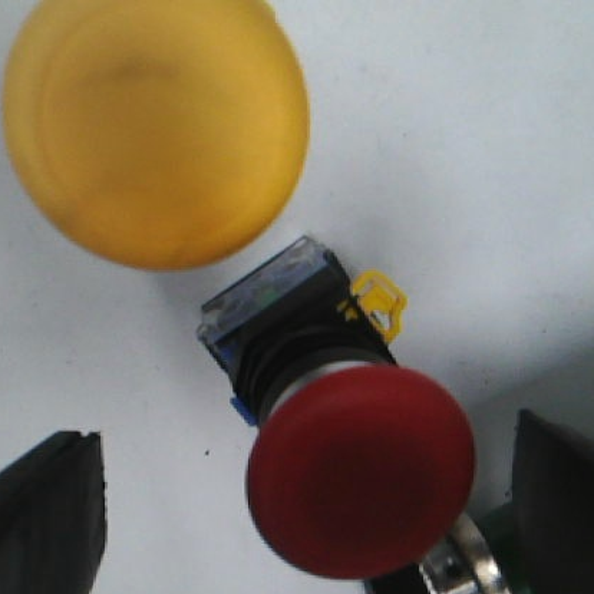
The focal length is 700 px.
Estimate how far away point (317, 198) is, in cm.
17.3
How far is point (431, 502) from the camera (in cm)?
11.6
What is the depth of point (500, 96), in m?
0.17
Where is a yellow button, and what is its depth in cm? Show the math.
Location: (158, 115)
Edge pixels: (6, 134), (307, 134)
Size in pixels = 307 − 6 = 301 px
Physical size ≈ 3.8 cm
Depth = focal length × physical size / size in pixels = 700 × 3.8 / 301 = 8.8 cm
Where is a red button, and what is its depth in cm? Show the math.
Location: (359, 477)
Edge pixels: (248, 472), (472, 472)
Size in pixels = 472 − 248 = 224 px
Physical size ≈ 3.7 cm
Depth = focal length × physical size / size in pixels = 700 × 3.7 / 224 = 11.6 cm
